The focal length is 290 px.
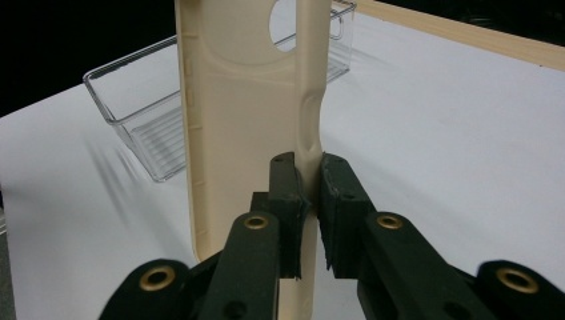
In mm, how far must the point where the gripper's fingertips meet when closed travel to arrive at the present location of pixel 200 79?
57

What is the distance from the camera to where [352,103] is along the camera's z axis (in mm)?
301

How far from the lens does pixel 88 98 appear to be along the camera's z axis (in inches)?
14.73

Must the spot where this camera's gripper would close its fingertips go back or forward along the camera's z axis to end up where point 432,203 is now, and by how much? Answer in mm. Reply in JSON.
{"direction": "forward", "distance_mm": 100}

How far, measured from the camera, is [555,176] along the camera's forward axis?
21.4 centimetres

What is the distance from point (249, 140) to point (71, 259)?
204 mm

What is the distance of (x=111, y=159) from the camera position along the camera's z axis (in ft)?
0.95

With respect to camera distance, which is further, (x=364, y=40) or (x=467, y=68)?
(x=364, y=40)

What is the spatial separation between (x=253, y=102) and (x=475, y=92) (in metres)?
0.28

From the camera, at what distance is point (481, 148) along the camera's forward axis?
240mm

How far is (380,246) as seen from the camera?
0.201ft

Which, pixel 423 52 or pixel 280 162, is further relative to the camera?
pixel 423 52

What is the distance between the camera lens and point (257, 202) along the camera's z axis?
0.08 meters

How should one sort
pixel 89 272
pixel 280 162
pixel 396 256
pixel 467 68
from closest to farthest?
pixel 396 256 < pixel 280 162 < pixel 89 272 < pixel 467 68

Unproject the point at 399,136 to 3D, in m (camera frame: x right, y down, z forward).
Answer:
(0.106, -0.021, 0.261)

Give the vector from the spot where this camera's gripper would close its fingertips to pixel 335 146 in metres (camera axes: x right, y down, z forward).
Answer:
(0.039, -0.019, 0.151)

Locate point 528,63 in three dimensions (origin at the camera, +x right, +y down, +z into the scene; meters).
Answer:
(0.264, -0.103, 0.308)

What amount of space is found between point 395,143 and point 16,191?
0.36 meters

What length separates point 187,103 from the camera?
125mm

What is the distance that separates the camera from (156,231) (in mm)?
226

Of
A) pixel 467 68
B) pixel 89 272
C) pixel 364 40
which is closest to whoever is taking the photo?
pixel 89 272

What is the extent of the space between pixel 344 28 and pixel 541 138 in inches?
8.31

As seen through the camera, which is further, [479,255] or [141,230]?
[141,230]

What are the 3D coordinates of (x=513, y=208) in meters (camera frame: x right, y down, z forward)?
(0.163, 0.035, 0.202)

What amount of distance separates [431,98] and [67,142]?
0.39 m

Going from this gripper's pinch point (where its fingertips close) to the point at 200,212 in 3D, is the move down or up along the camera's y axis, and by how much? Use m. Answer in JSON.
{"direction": "down", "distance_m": 0.022}

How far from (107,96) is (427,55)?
0.36 meters
